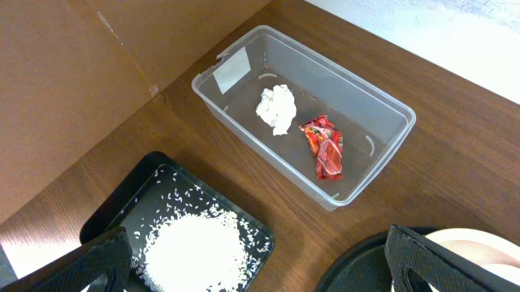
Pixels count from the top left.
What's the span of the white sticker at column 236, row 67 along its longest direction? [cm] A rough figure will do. 8 cm.
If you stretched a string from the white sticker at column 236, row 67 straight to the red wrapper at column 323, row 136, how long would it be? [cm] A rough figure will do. I'd say 21 cm.
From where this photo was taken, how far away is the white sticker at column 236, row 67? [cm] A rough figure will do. Estimated at 50 cm.
